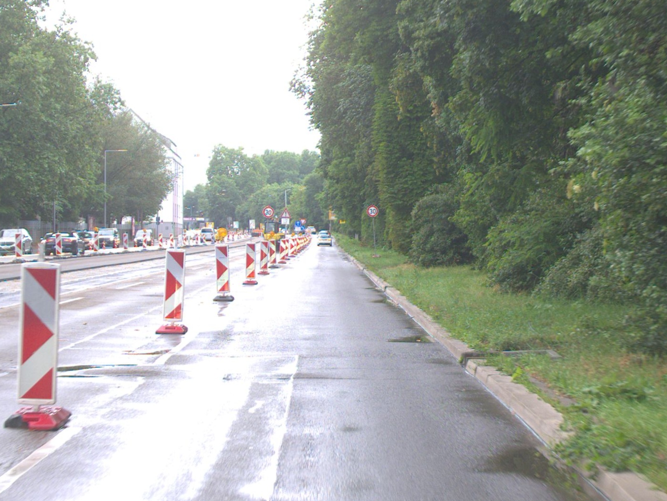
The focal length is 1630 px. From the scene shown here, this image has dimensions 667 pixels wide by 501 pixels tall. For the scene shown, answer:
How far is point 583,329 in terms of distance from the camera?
20.6m

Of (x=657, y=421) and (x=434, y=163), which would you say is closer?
(x=657, y=421)

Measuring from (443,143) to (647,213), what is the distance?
149 feet

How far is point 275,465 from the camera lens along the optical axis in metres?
11.1

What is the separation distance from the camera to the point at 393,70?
6309 centimetres

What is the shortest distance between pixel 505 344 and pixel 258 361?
3144mm

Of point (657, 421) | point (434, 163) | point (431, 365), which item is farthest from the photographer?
point (434, 163)

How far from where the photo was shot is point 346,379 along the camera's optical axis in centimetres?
1717

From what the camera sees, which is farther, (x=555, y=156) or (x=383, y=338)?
(x=555, y=156)

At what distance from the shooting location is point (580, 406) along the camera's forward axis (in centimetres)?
1361

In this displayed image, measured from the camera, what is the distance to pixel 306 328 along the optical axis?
1002 inches

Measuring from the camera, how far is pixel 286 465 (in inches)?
434

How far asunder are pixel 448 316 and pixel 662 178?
479 inches

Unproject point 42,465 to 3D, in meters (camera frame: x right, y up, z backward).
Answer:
(-1.90, -1.40, -10.65)

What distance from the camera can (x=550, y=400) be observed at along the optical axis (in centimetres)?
1397

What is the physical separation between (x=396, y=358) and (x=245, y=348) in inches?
82.7

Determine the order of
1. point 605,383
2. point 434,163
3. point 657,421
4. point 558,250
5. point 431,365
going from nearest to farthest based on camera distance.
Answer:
point 657,421, point 605,383, point 431,365, point 558,250, point 434,163

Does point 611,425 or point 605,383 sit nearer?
point 611,425

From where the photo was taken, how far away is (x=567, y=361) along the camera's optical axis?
18037mm

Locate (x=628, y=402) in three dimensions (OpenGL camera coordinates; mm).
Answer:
(2373, -1211, -13125)

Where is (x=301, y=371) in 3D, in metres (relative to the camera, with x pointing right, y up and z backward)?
(-0.35, -1.33, -18.10)

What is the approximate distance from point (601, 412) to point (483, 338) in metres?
7.63

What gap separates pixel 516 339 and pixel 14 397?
23.5 feet
